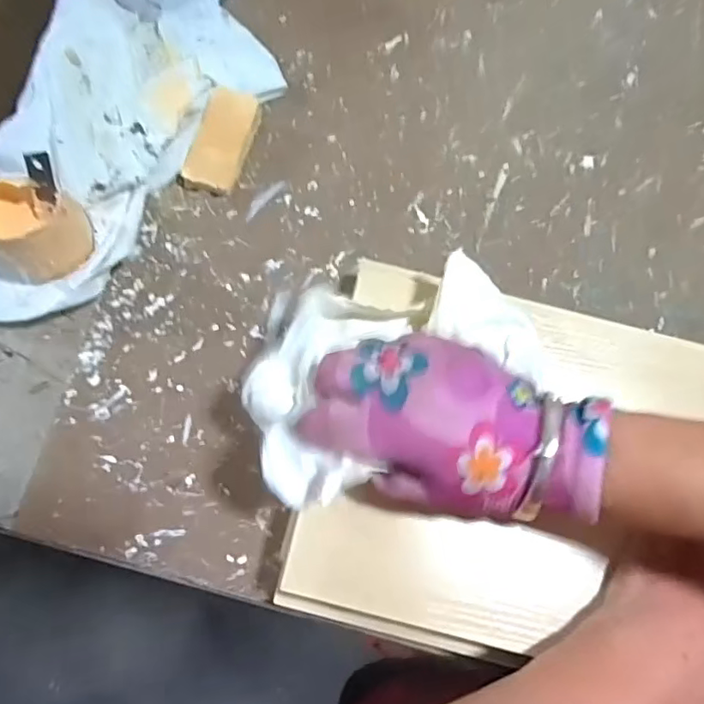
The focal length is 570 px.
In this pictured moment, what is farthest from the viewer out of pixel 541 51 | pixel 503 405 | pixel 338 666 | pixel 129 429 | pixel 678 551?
pixel 338 666

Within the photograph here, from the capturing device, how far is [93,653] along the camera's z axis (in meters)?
1.244

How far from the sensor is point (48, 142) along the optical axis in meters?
0.409

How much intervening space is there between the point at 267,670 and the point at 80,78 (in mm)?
1153

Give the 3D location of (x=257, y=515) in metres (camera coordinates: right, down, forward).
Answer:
(-0.061, 0.106, 0.365)

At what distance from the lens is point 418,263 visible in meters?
0.416

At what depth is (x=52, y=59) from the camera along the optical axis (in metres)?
0.417

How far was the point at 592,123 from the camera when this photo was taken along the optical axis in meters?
0.456

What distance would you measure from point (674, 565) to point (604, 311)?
0.595 ft

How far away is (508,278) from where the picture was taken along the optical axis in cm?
41.8

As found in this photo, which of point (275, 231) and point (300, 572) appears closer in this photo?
point (300, 572)

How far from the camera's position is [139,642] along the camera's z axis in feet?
4.104

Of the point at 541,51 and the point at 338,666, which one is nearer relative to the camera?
the point at 541,51

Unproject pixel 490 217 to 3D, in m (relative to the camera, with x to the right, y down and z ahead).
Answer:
(0.102, -0.099, 0.430)

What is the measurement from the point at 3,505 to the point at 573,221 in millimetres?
447

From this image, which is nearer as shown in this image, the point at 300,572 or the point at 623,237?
the point at 300,572

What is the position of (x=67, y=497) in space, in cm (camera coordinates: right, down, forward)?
(-18.8, 9.6, 36.7)

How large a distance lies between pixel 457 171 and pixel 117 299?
0.268 m

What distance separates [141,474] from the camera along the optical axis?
1.213 ft

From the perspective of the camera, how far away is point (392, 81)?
0.459 m

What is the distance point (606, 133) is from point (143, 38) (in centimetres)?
37.3

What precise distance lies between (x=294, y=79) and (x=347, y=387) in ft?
0.962

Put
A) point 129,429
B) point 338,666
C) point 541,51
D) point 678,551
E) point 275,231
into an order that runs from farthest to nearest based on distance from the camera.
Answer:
point 338,666 → point 541,51 → point 275,231 → point 129,429 → point 678,551
